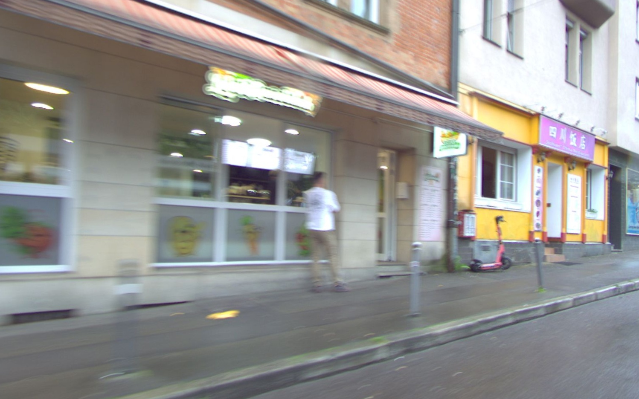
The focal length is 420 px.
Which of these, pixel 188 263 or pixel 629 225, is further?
pixel 629 225

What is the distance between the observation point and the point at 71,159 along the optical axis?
197 inches

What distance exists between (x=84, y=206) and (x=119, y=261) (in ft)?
2.47

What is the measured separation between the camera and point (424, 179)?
885cm

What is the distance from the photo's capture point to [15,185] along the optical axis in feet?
15.1

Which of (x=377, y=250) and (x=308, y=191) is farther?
(x=377, y=250)

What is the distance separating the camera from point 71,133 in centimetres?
501

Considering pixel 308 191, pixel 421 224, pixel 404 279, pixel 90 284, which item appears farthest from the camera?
pixel 421 224

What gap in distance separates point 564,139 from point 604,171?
3.85 meters

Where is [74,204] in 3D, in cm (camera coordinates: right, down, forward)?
(-298, 6, 497)

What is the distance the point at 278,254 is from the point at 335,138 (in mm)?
2307

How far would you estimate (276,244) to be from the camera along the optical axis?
6882 millimetres

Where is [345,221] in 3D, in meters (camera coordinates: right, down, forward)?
(0.45, 0.37, 7.47)

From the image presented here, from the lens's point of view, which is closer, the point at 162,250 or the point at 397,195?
the point at 162,250

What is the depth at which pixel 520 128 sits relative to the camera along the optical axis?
11241 mm

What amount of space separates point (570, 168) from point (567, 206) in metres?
1.13

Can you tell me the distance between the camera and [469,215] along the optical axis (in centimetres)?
948

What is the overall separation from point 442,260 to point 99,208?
6.83 m

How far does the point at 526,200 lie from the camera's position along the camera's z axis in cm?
1166

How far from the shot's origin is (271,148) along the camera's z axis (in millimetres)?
10368

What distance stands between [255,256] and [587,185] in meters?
11.7

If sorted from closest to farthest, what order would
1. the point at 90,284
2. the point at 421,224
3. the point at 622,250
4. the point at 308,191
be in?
the point at 90,284 < the point at 308,191 < the point at 421,224 < the point at 622,250

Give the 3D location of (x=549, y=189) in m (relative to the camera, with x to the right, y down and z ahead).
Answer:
(6.87, -0.26, 13.15)
